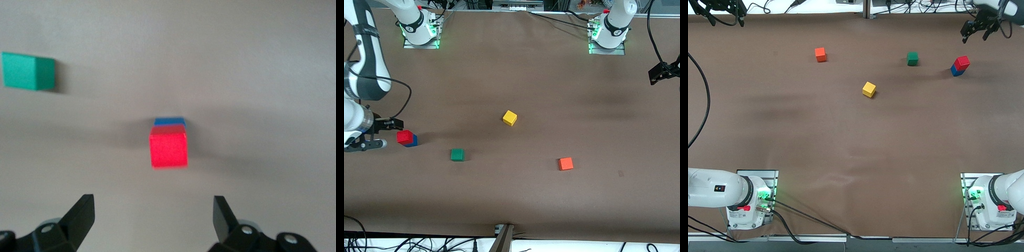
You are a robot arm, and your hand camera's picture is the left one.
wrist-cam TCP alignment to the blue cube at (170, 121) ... 0.014 m right and 0.048 m up
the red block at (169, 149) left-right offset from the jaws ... 0.012 m right
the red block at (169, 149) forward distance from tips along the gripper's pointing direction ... 0.120 m
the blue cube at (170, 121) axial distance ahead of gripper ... 0.178 m
